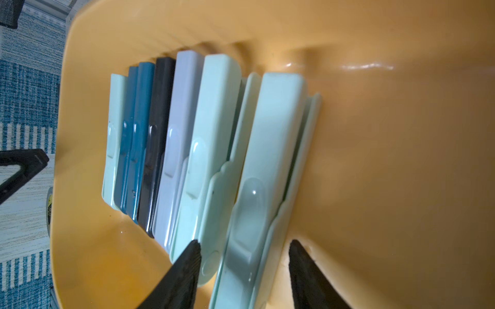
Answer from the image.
Tell me whether the jaws would still fall short of the box at 402,161 once pushed 2.1cm along their axis. Answer: no
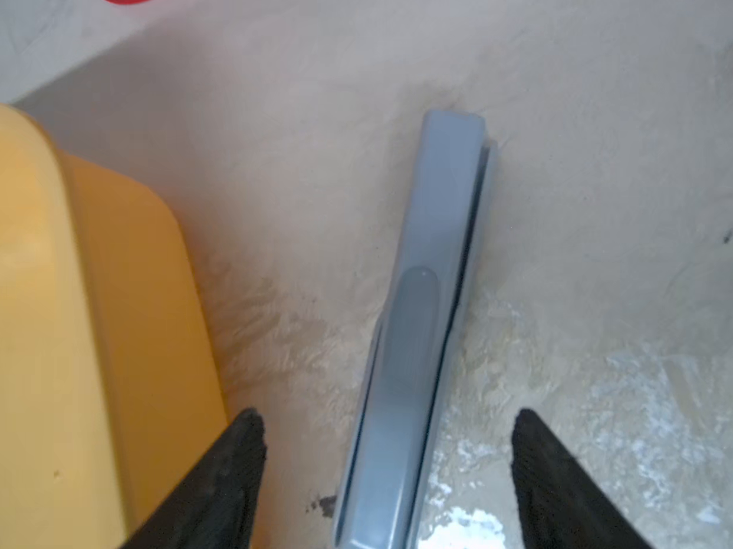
Tell me whether the jaws would still fall short of the grey stapler at 431,234 once pushed 2.7cm along their axis. Answer: yes
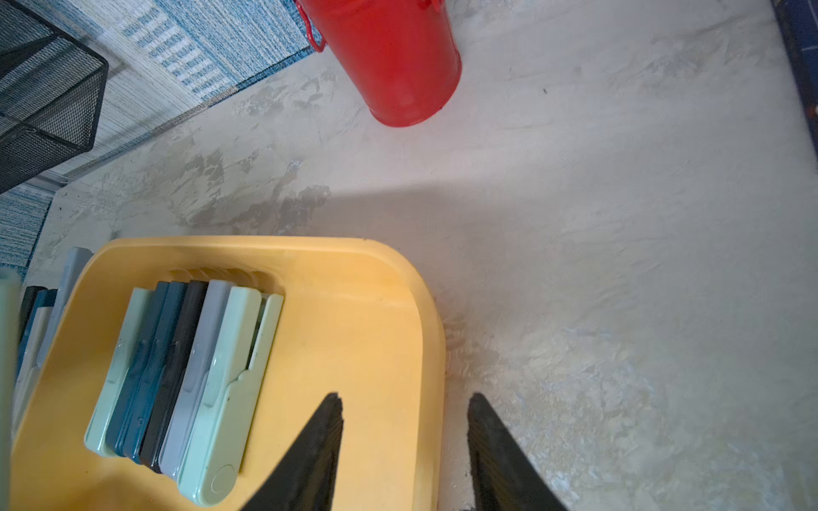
Tell me whether the jaws would still fall short of the storage box at 399,309 once pushed 6cm along their axis. Answer: yes
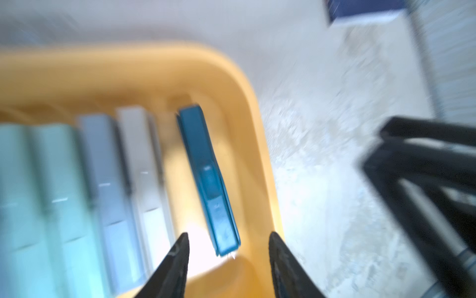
Tell me whether the jaws would still fall short of the storage box at 244,103 once pushed 4cm along their axis. Answer: yes
